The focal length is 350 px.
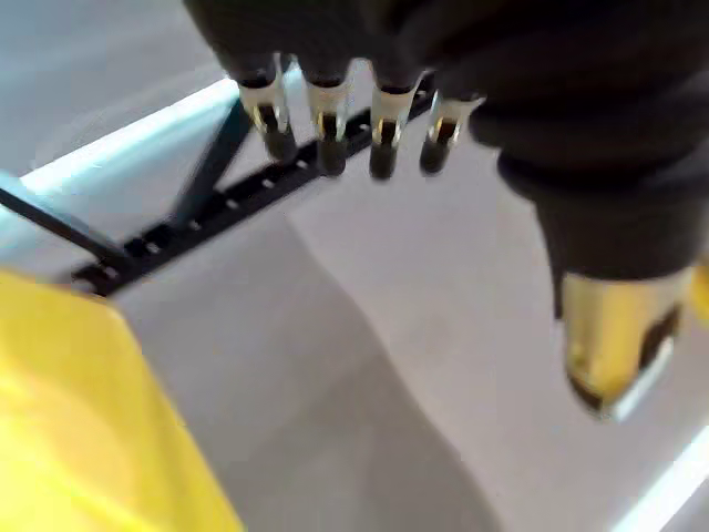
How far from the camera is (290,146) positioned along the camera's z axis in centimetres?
20.3

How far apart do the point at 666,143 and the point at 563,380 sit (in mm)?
685

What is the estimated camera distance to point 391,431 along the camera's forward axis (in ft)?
2.114

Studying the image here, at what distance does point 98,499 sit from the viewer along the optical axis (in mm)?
171

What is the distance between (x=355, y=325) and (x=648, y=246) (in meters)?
0.567

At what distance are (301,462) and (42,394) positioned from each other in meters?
0.505

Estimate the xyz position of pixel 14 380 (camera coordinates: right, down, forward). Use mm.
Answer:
(-189, 52, 187)

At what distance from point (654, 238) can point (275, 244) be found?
26.15 inches

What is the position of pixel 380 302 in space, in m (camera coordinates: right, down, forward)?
(0.040, 0.035, 0.721)

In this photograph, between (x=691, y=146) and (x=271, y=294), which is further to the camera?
(x=271, y=294)

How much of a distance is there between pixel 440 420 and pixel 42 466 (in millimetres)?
610

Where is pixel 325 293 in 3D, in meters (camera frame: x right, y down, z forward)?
(-0.075, 0.016, 0.712)

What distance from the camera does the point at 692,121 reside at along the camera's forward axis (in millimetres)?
118

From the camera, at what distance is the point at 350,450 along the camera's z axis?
632 mm

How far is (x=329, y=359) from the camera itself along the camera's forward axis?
674 mm

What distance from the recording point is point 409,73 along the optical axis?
0.535 ft

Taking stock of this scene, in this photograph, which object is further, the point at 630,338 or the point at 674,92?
the point at 630,338

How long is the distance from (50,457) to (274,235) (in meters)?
0.614

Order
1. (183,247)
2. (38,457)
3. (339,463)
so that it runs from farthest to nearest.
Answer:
(339,463), (183,247), (38,457)

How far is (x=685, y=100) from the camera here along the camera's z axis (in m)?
0.115

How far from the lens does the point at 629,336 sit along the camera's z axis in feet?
0.670

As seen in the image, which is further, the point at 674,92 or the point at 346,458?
the point at 346,458

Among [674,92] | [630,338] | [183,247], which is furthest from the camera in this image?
[183,247]
